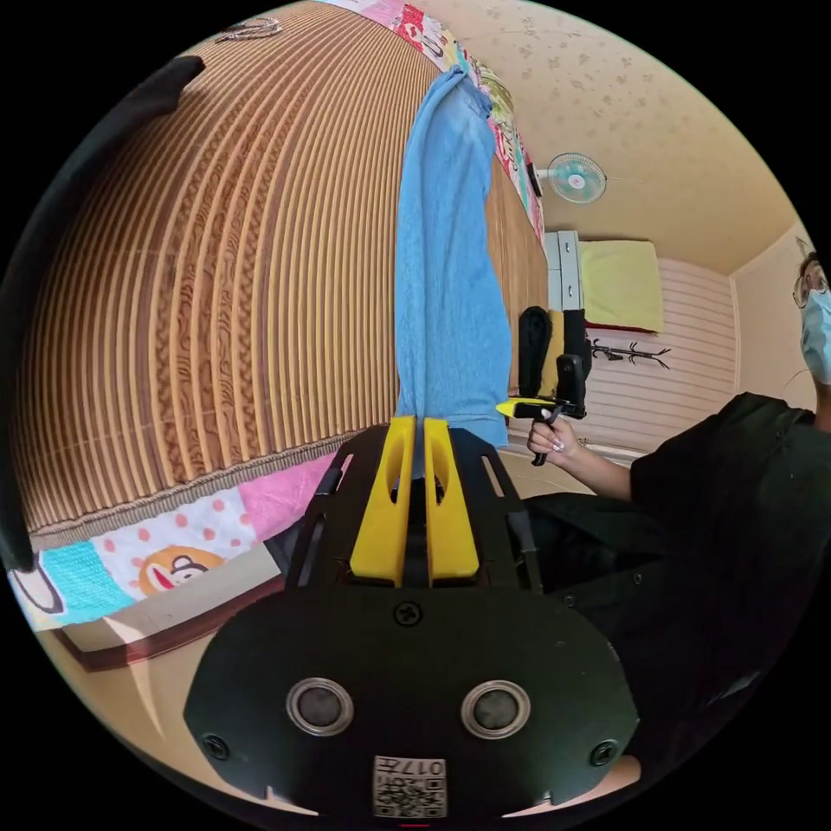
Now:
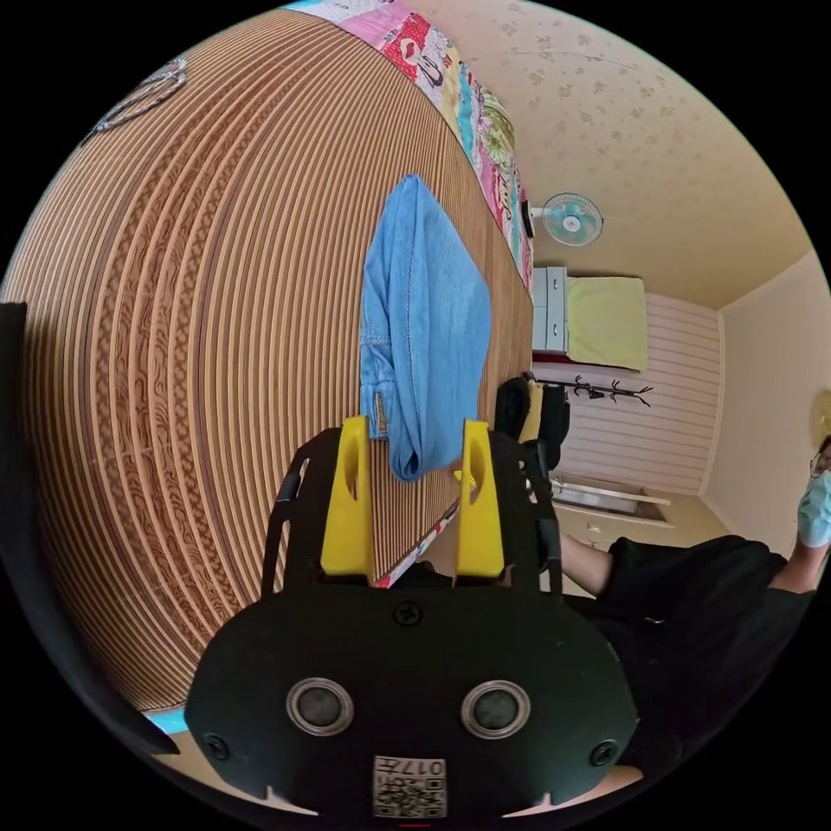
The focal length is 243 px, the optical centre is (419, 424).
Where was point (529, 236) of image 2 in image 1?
[537, 195]
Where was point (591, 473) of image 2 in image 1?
[612, 440]
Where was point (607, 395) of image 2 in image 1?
[625, 357]
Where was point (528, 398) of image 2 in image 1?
[550, 322]
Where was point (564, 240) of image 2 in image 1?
[571, 197]
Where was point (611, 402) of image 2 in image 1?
[630, 365]
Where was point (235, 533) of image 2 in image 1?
[283, 246]
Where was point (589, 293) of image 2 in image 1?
[601, 256]
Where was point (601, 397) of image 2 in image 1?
[619, 360]
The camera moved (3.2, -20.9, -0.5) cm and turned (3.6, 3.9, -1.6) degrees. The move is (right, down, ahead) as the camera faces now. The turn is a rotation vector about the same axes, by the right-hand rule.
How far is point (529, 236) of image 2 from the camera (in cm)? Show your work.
In image 1: (537, 195)
Lens distortion: too large to triangulate
Depth: about 119.7 cm
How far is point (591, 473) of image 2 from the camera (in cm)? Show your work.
In image 1: (612, 440)
Lens distortion: too large to triangulate
Depth: about 264.0 cm
